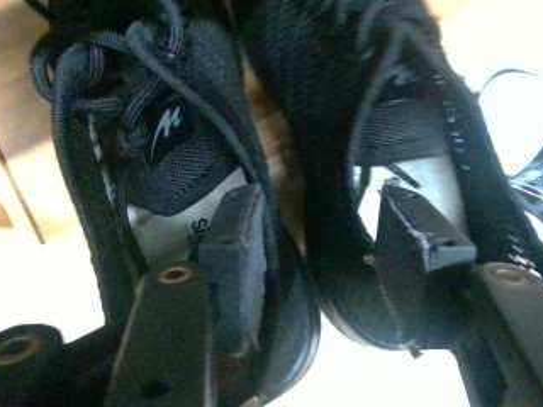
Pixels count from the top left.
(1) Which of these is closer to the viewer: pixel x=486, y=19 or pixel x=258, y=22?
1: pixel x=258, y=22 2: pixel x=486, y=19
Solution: 1
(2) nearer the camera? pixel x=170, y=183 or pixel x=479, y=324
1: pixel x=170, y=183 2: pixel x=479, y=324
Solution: 2
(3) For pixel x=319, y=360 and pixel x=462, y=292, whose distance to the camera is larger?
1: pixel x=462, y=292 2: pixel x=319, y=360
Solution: 2
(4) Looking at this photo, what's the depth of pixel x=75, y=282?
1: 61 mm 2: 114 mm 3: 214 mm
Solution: 3
